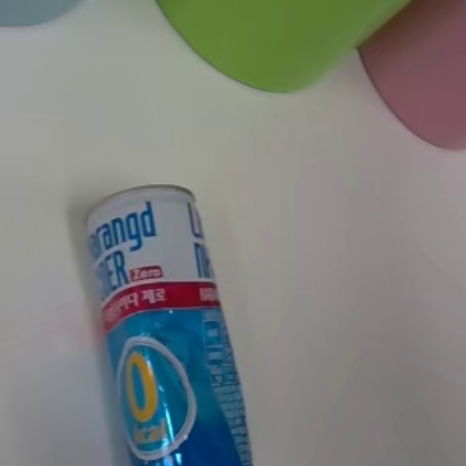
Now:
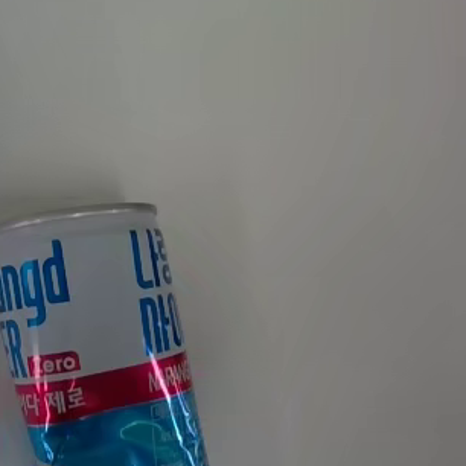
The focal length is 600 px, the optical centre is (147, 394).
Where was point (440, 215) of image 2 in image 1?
[351, 250]
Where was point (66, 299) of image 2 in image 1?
[154, 234]
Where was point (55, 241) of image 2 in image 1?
[147, 201]
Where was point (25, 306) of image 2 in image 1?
[128, 240]
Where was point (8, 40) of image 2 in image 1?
[88, 116]
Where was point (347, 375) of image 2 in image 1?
[305, 346]
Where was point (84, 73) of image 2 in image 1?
[132, 140]
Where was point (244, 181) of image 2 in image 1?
[229, 215]
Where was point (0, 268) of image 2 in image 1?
[110, 221]
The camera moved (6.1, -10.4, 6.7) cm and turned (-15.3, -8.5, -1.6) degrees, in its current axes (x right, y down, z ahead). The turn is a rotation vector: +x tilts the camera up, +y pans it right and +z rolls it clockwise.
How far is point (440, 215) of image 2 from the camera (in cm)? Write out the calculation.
Same point in image 1: (351, 250)
Lens distortion: small
Corrected for the turn = (351, 250) rotated by (15.3, 8.5, 1.6) degrees = (495, 55)
Shift in y = 55 - 215 = -160 px
Pixels from centre = 55 - 394 = -339 px
Depth = (focal length · move down - pixels from centre · move ahead) / shift = (600 · (-10.4) - (-339) · 6.7) / (-160) = (-6240 - (-2271.3)) / (-160) = -3968.7 / (-160) = 24.8 cm
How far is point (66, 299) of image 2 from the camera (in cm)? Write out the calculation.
Same point in image 1: (154, 234)
Lens distortion: small
Corrected for the turn = (154, 234) rotated by (15.3, 8.5, 1.6) degrees = (258, 42)
Shift in y = 42 - 299 = -257 px
Pixels from centre = 42 - 394 = -352 px
Depth = (focal length · move down - pixels from centre · move ahead) / shift = (600 · (-10.4) - (-352) · 6.7) / (-257) = (-6240 - (-2358.4)) / (-257) = -3881.6 / (-257) = 15.1 cm
